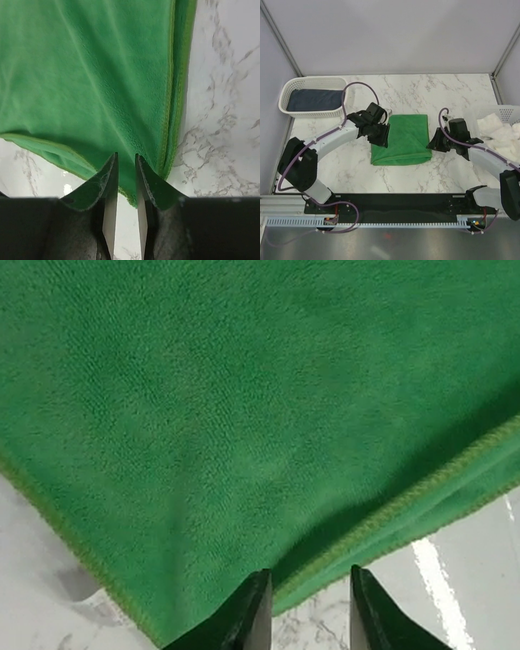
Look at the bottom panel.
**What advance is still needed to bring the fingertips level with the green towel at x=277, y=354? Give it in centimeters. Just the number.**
7.6

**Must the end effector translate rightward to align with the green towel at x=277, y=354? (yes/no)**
no

